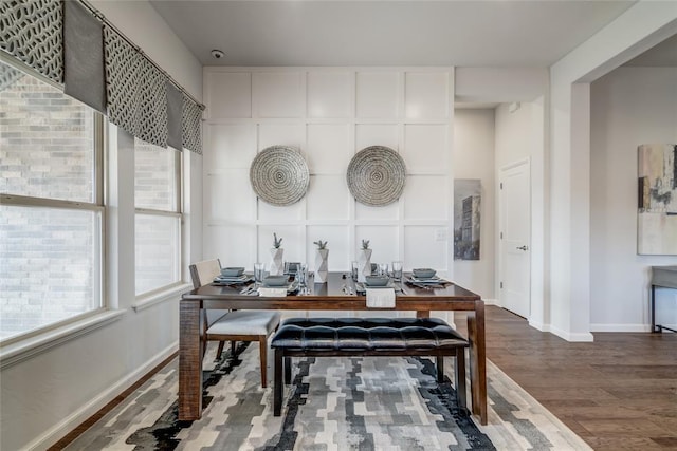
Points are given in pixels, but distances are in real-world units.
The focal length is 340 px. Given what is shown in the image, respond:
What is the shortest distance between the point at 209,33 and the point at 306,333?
107 inches

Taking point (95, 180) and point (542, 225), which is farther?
point (542, 225)

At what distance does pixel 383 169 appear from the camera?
3.58 metres

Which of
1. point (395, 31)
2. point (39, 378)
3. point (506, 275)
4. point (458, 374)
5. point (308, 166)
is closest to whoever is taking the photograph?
point (39, 378)

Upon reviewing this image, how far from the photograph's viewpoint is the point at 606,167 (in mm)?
3658

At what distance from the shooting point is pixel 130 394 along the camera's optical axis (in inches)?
88.6

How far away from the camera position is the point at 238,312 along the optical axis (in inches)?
106

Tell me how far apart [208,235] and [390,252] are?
77.7 inches

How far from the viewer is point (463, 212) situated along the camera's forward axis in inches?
190

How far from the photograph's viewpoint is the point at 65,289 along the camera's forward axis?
1946 mm

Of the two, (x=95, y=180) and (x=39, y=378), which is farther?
(x=95, y=180)

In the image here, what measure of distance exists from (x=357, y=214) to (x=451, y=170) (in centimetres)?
112

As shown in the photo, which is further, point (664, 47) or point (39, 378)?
point (664, 47)

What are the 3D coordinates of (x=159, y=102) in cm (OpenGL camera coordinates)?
(-138, 94, -260)

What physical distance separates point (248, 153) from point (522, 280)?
12.0ft

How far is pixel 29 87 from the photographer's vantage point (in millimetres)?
1697

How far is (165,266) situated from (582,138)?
13.9ft

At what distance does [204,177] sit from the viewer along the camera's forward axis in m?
3.63

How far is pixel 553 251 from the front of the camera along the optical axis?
3.64m

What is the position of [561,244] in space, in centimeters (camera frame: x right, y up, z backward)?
(232, -20, -352)

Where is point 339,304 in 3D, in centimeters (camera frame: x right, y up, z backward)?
(0, -44, -189)

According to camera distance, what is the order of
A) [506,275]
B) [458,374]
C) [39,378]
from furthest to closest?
1. [506,275]
2. [458,374]
3. [39,378]

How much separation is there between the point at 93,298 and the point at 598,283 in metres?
4.66
